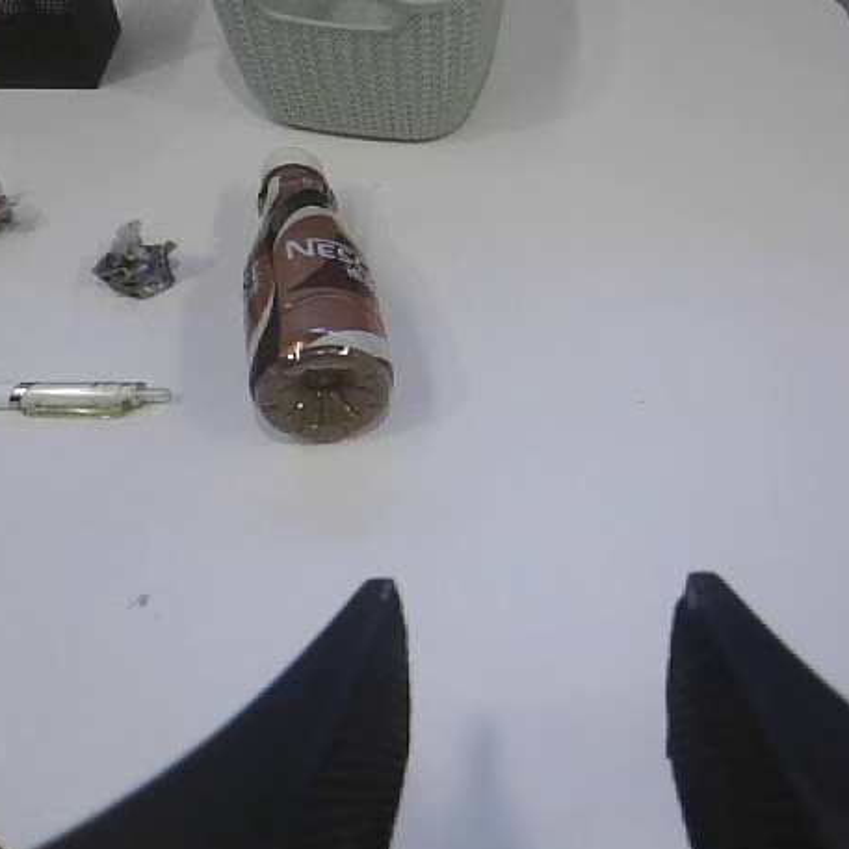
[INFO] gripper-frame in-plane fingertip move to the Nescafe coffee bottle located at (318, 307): 8.3 cm to the left; 4.2 cm down.
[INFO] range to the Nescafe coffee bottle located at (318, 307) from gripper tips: 27.3 cm.
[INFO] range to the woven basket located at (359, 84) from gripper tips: 43.8 cm.
